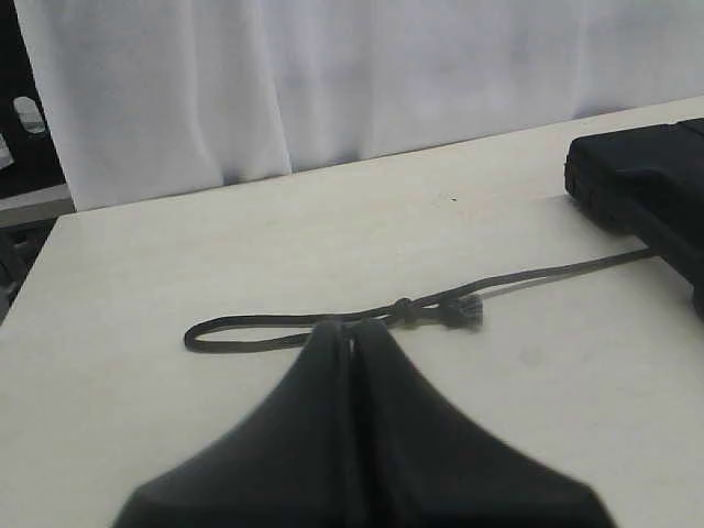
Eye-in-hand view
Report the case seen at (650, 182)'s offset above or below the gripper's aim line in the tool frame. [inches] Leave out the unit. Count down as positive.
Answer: 1.5
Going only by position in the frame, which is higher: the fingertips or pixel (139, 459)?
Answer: the fingertips
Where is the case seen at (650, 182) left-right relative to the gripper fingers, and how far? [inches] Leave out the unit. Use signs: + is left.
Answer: -9.4
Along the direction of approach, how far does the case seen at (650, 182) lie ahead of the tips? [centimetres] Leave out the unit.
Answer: 32.3
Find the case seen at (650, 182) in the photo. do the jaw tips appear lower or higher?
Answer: lower
